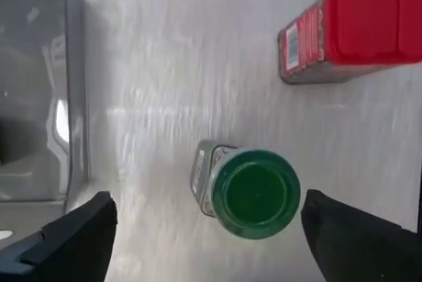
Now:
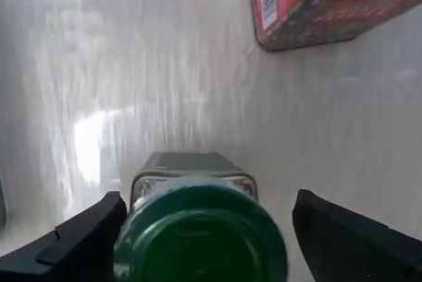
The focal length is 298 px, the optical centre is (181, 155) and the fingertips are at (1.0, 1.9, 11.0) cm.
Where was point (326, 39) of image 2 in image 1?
[327, 81]
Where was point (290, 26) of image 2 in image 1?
[306, 71]
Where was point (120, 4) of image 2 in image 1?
[187, 37]
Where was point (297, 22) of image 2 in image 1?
[311, 70]
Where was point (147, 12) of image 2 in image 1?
[205, 46]
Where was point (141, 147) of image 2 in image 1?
[191, 137]
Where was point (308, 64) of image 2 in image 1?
[313, 94]
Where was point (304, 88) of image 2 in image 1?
[309, 110]
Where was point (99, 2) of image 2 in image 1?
[173, 37]
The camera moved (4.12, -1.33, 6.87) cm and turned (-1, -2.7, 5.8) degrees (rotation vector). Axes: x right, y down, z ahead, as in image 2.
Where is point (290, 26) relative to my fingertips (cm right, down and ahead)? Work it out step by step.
Match in image 1: (306, 71)
Lens distortion: small
With the camera's turn undone = (306, 71) rotated by (1, 2.7, -5.8) degrees = (314, 50)
Parallax in x = 314 - 290 = 24 px
Pixels from centre = 314 - 181 = 133 px
Depth = (focal length * move right - pixels from centre * move ahead) / parallax = (298 * 4.12 - 133 * 6.87) / 24 = (1227.76 - 913.71) / 24 = 314.05 / 24 = 13.1 cm
Right of the camera = (x - centre x) * depth / focal length = (290 - 181) * 13.1 / 298 = 4.8 cm
Down from the camera = (y - centre y) * depth / focal length = (26 - 155) * 13.1 / 298 = -5.7 cm
From the fingertips = (right, down, depth) - fingertips = (4.8, -5.7, 13.1) - (1.0, 1.9, 11.0) = (3.8, -7.6, 2.1) cm
Between the fingers? no
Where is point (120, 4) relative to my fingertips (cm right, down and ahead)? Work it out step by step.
Match in image 1: (187, 37)
Lens distortion: small
With the camera's turn undone = (187, 37) rotated by (1, 2.7, -5.8) degrees = (189, 30)
Parallax in x = 189 - 120 = 69 px
Pixels from centre = 189 - 181 = 8 px
Depth = (focal length * move right - pixels from centre * move ahead) / parallax = (298 * 4.12 - 8 * 6.87) / 69 = (1227.76 - 54.96) / 69 = 1172.8 / 69 = 17.0 cm
Right of the camera = (x - centre x) * depth / focal length = (120 - 181) * 17.0 / 298 = -3.5 cm
Down from the camera = (y - centre y) * depth / focal length = (4 - 155) * 17.0 / 298 = -8.6 cm
From the fingertips = (right, down, depth) - fingertips = (-3.5, -8.6, 17.0) - (1.0, 1.9, 11.0) = (-4.5, -10.5, 6.0) cm
Between the fingers? no
